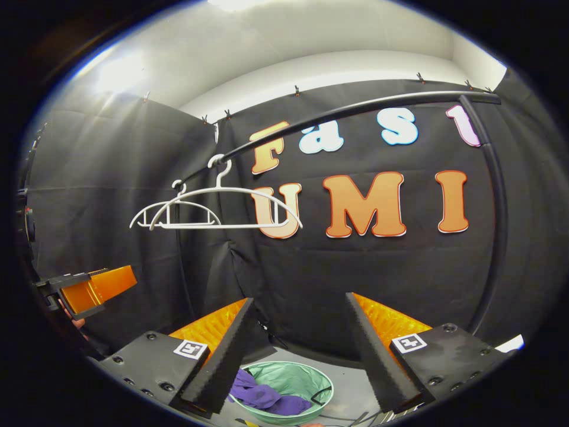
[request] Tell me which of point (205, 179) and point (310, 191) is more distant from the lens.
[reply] Point (205, 179)
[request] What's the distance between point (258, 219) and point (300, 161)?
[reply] 18.3 inches
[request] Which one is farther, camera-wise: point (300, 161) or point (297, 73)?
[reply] Point (297, 73)
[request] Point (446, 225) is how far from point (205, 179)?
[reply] 55.5 inches
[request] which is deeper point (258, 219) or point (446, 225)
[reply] Point (258, 219)
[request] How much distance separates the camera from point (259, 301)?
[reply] 44.2 inches
